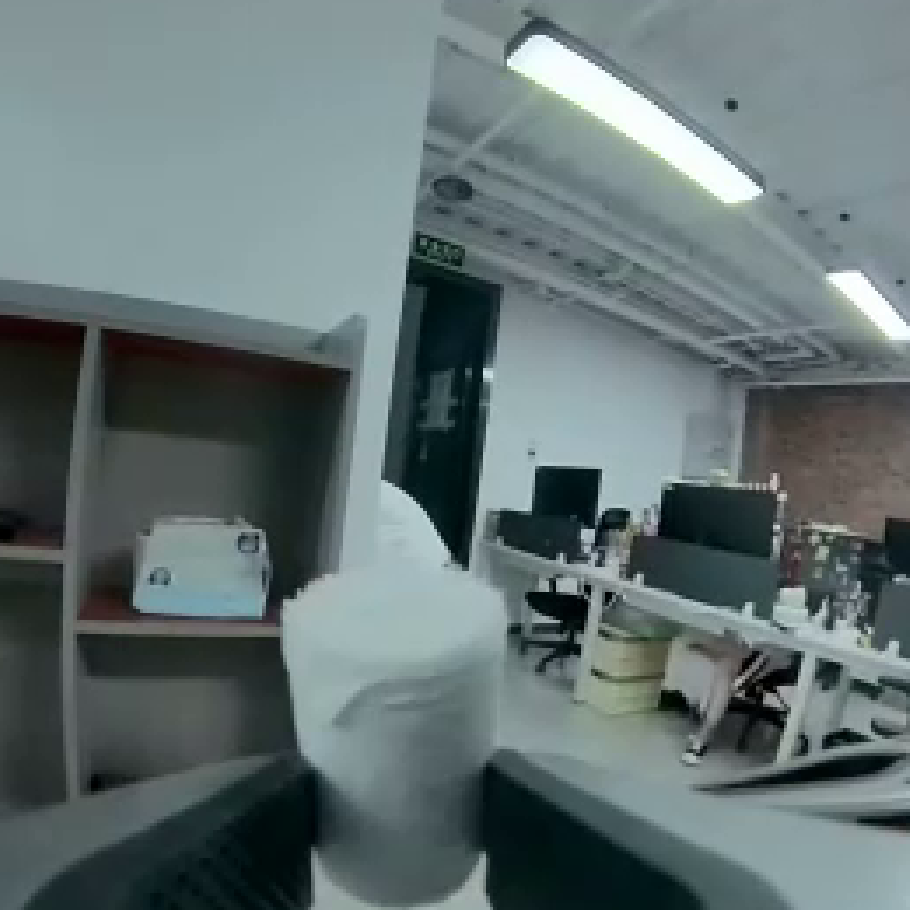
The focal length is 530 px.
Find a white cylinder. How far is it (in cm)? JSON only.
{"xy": [393, 652], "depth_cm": 8.6}
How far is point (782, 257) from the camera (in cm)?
278.5
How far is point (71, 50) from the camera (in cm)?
46.0
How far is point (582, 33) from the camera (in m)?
1.52
